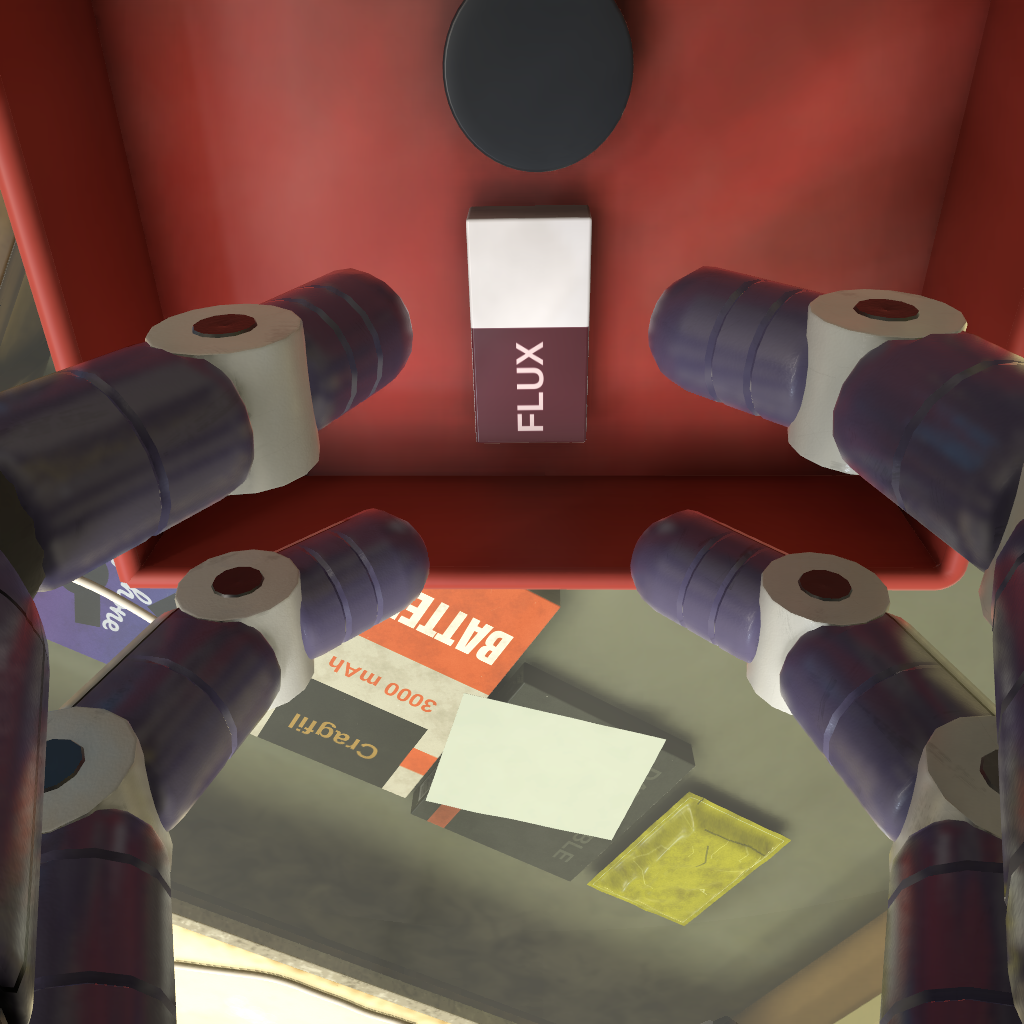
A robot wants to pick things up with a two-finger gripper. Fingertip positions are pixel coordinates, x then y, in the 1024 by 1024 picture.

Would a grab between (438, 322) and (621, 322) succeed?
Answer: Yes

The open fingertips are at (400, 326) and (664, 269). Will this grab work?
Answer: Yes

